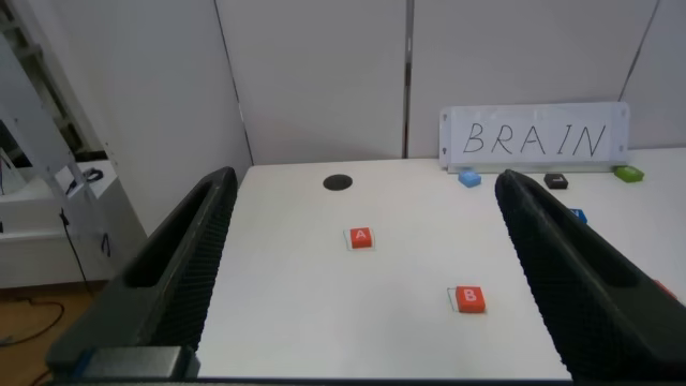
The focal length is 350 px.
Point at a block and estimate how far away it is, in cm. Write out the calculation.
Position in the image: (467, 294)
Endpoints: (457, 299), (483, 299)
Span in pixels = 483 - 457 = 26 px
Physical span ~ 3.3 cm
Distance = focal length * physical span / span in pixels = 350 * 3.3 / 26 = 44.4 cm
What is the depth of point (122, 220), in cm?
127.9
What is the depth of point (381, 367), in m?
0.380
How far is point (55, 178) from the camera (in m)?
1.047
